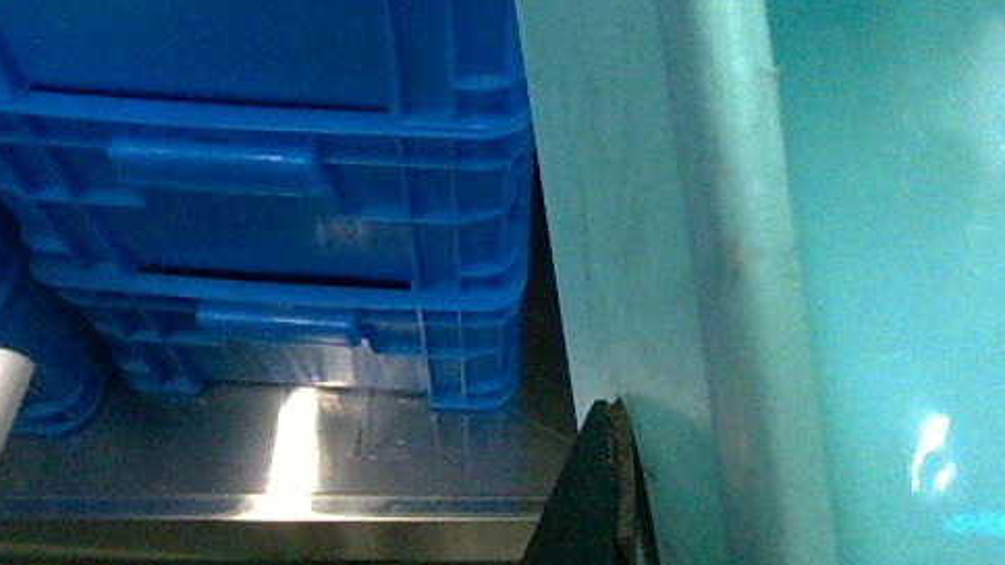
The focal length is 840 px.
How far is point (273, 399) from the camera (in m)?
0.68
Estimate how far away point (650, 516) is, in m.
0.09
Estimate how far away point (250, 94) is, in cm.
39.3
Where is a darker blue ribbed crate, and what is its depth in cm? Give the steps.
Pixel: (181, 335)
Opposite edges: (100, 330), (521, 348)
Span in the image = sqrt((521 - 100)^2 + (348 - 330)^2) = 421 px
Physical span: about 29.3 cm
Depth = focal length * physical span / span in the image = 840 * 29.3 / 421 = 58.5 cm
